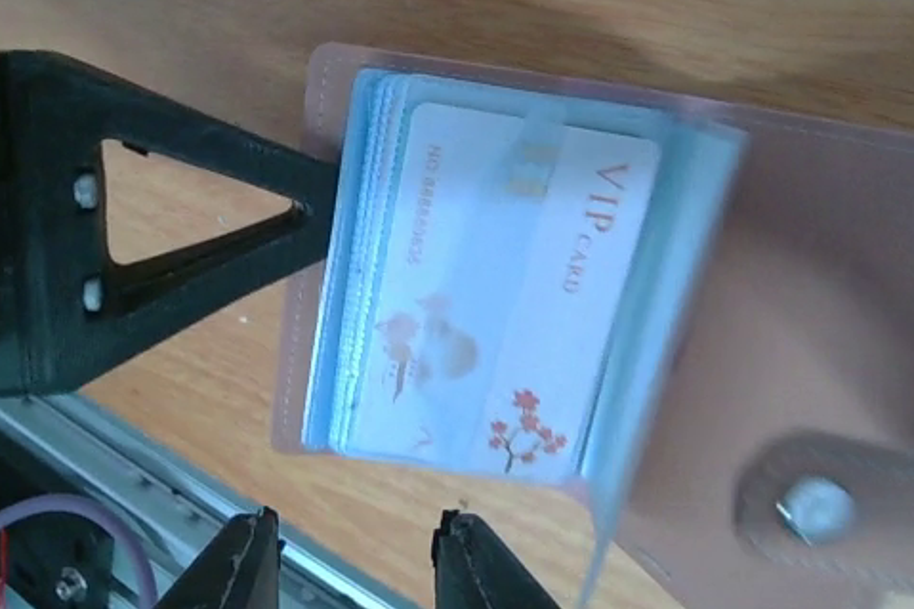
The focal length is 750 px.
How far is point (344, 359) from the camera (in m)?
0.18
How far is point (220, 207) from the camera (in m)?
0.25
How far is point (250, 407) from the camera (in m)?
0.26
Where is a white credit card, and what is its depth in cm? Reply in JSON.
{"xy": [516, 210], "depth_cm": 16.7}
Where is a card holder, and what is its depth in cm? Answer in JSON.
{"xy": [821, 338], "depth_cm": 16.0}
